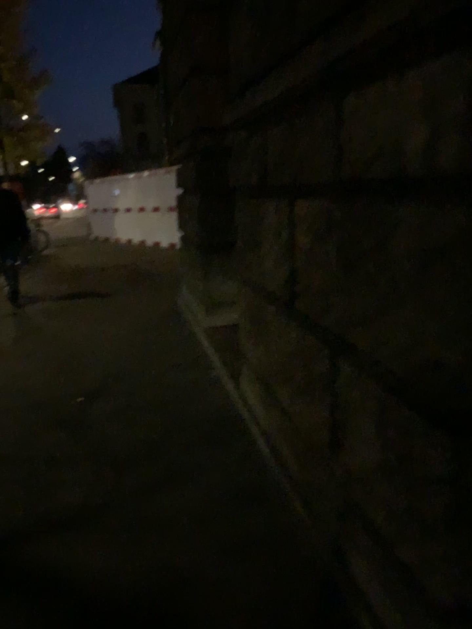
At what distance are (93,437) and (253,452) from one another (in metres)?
0.96

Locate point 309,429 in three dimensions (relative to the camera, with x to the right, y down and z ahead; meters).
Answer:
(0.31, 0.51, 2.19)

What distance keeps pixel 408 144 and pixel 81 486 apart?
2125 millimetres

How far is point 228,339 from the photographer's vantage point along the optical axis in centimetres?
434

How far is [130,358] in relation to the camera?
4523mm

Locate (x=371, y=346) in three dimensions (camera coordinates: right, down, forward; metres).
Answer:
(0.40, 0.12, 1.56)

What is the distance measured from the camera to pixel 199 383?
383 cm

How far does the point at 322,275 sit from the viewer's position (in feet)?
6.23

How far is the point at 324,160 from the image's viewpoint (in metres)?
1.82

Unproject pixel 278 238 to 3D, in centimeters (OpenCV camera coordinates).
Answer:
(20, -32, 240)

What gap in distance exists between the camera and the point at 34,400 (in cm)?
369

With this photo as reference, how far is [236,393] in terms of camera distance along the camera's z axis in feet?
11.6

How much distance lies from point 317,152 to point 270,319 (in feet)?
3.18

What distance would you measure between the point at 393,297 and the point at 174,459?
1741 mm

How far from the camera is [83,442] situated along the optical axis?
3.00m

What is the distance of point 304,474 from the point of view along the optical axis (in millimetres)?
2266
